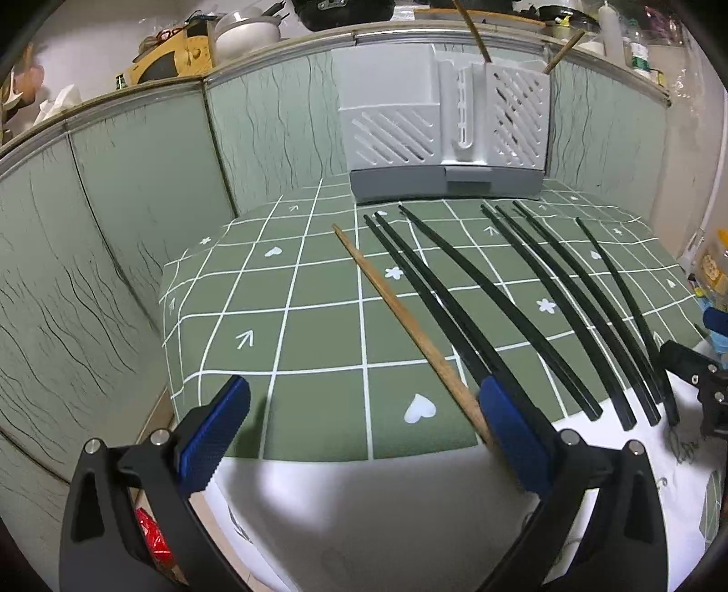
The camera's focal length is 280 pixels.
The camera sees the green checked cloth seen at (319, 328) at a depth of 16cm.
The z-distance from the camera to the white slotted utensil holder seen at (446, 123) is 24cm.
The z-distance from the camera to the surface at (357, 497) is 9cm.
